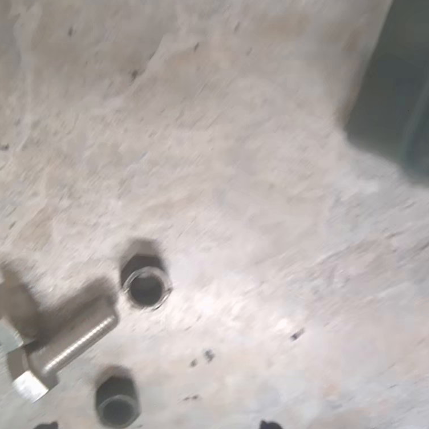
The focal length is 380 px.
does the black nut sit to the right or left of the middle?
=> left
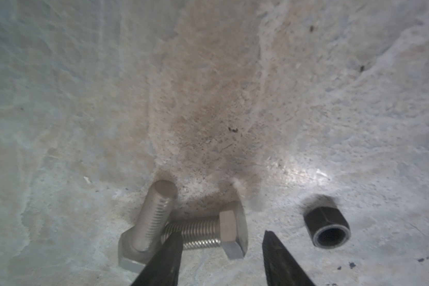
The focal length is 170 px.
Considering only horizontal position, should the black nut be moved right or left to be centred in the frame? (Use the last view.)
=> left
